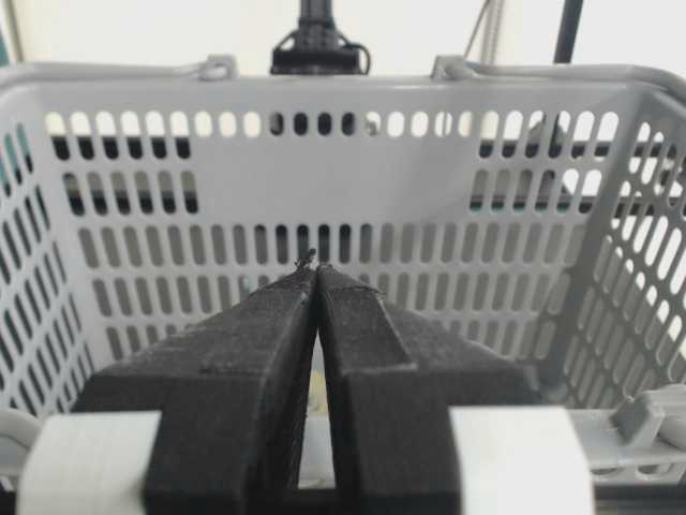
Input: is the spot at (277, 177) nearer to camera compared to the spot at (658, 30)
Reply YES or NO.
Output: YES
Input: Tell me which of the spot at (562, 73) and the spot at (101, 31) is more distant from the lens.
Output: The spot at (101, 31) sits farther back.
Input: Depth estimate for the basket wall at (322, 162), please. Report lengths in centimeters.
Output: Somewhere near 43.1 cm.
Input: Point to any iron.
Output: I can't spot any iron.
